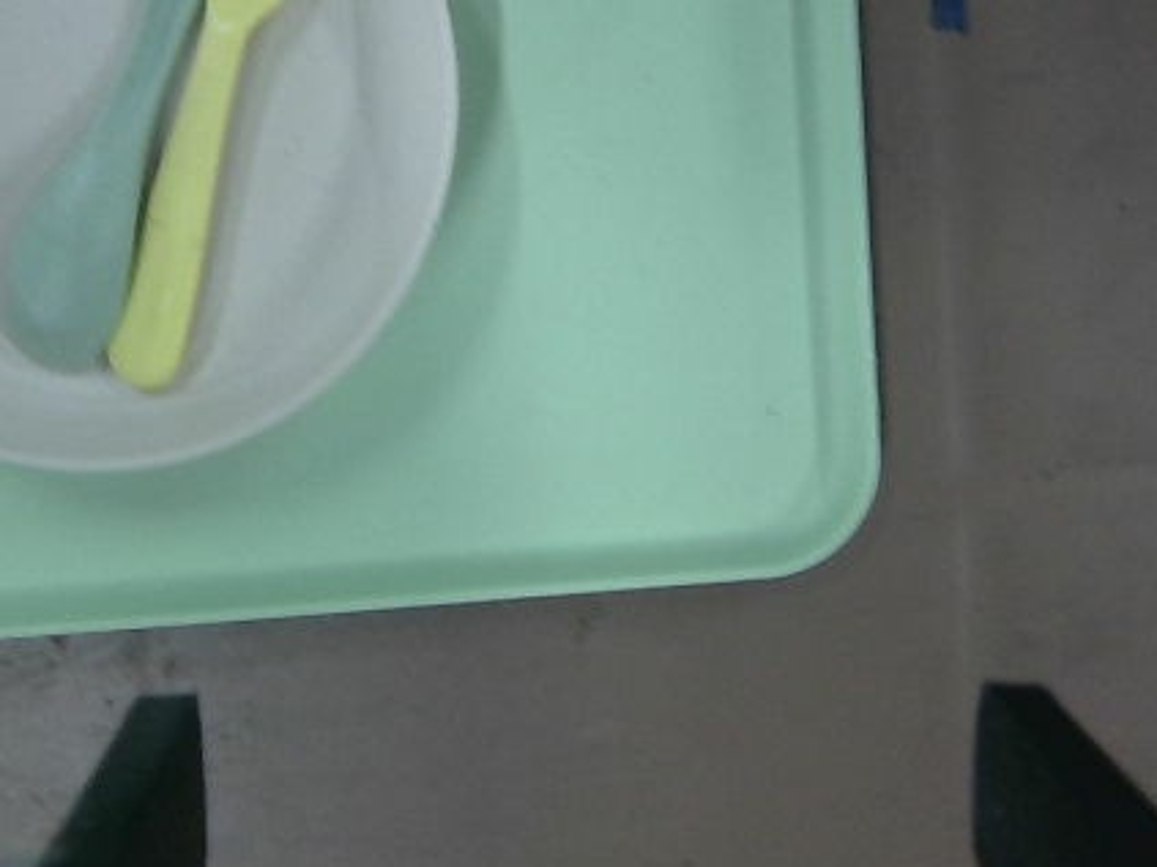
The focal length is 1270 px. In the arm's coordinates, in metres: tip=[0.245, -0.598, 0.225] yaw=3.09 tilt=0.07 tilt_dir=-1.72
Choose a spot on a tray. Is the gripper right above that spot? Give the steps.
Tray: at (619, 392)
Where the gripper would land: (526, 430)
Error right in the picture ≈ 0.027 m
Error up in the picture ≈ 0.010 m
Picture right, in the arm's axes = (cos(yaw), sin(yaw)) = (cos(3.09), sin(3.09)) = (-0.999, 0.052)
Picture up, in the arm's axes = (-sin(yaw), cos(yaw)) = (-0.052, -0.999)
Move = error right * picture right + error up * picture up = 0.027 * (-0.999, 0.052) + 0.010 * (-0.052, -0.999) = (-0.027, -0.009) m
Target = tip + move = (0.245, -0.598) + (-0.027, -0.009) = (0.218, -0.607) m
Length of the move = sqrt((-0.027)^2 + (-0.009)^2) = 0.028 m
Lined up (within 0.02 m)? 0.028 >= 0.02, so no
